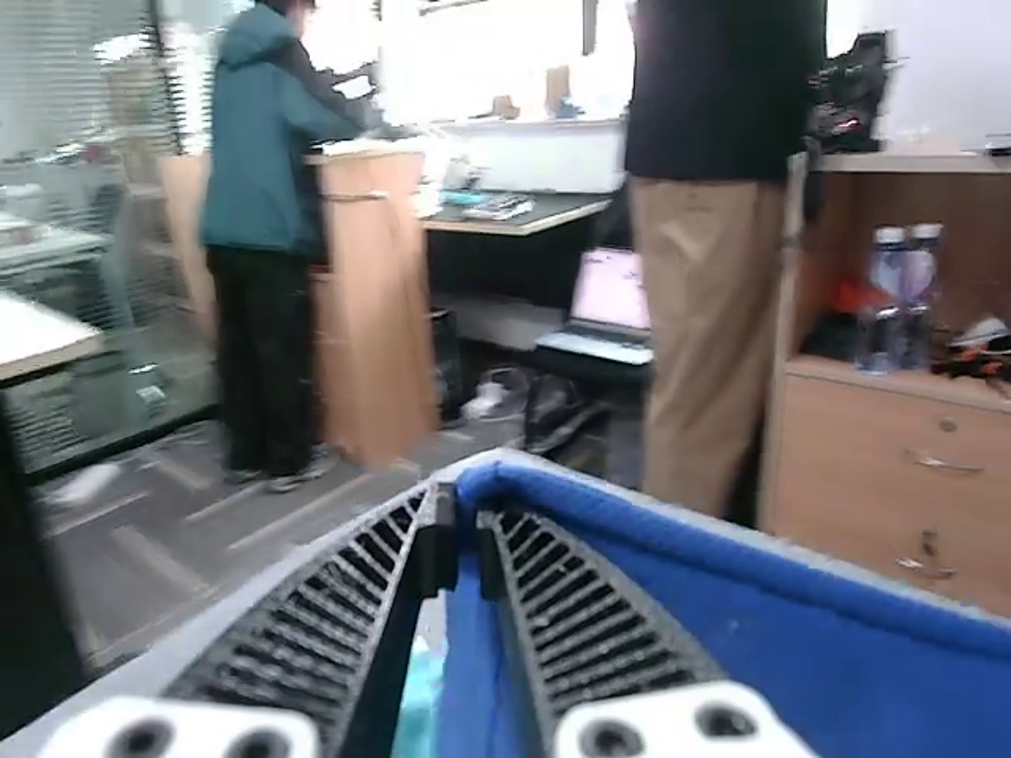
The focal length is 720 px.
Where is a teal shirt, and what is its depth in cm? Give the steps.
Position in the image: (275, 109)
Edge pixels: (271, 250), (295, 32)
Size in pixels = sqrt((295 - 271)^2 + (250 - 32)^2) = 219 px
Real size: about 53.9 cm
Distance from the camera = focal length * real size / size in pixels = 720 * 53.9 / 219 = 177.2 cm
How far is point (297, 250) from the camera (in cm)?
189.9
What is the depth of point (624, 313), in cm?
202.3
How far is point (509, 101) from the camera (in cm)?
254.9
